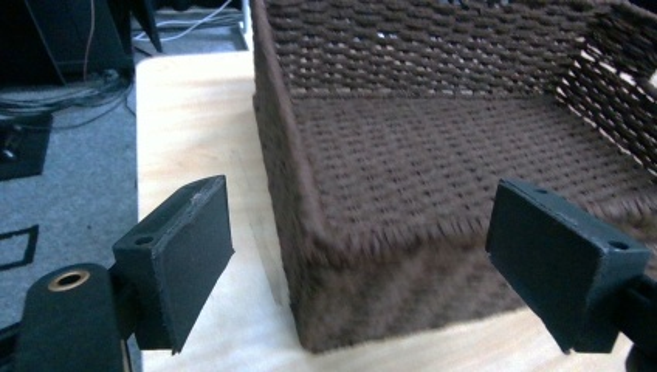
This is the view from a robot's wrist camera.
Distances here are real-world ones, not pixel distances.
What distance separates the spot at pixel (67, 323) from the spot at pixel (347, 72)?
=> about 0.334 m
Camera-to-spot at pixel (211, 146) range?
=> about 0.305 m
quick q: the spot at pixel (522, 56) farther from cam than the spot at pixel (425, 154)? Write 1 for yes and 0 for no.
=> 1
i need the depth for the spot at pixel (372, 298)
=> about 0.156 m
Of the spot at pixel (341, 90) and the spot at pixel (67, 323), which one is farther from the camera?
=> the spot at pixel (341, 90)
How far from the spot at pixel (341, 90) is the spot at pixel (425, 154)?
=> about 0.114 m
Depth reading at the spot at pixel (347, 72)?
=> about 0.349 m
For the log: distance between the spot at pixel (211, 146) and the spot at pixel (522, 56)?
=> about 0.352 m
